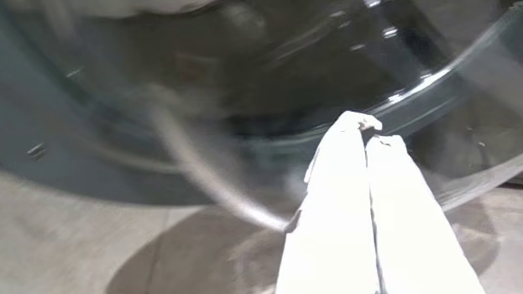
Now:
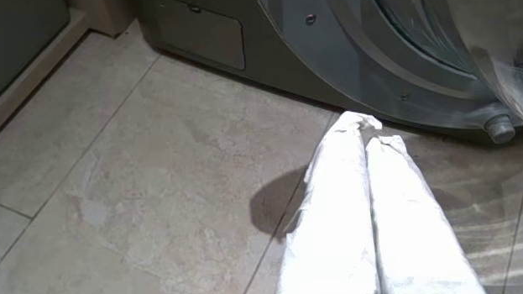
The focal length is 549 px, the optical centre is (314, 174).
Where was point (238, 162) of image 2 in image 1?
[84, 251]
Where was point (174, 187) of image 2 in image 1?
out of view
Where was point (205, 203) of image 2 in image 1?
out of view
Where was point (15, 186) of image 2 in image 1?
out of view
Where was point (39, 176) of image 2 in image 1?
out of view
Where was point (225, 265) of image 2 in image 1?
out of view
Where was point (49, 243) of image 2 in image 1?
out of view
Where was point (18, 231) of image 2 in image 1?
out of view
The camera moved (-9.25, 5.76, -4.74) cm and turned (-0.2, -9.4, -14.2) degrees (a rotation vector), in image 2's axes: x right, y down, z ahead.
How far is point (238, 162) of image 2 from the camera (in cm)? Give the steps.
In image 1: (84, 251)
Lens distortion: small
Corrected for the turn = (84, 251) rotated by (0.2, 9.4, 14.2) degrees = (172, 200)
Shift in x = 172 - 238 = -66 px
Pixels from centre = 172 - 314 = -142 px
Depth = (focal length × move right - pixels from centre × move ahead) / shift = (549 × (-9.25) - (-142) × (-4.74)) / (-66) = (-5078.25 - 673.08) / (-66) = -5751.33 / (-66) = 87.1 cm
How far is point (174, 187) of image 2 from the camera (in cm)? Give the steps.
In image 1: out of view, so can't triangulate
Estimated depth ≈ 83.5 cm
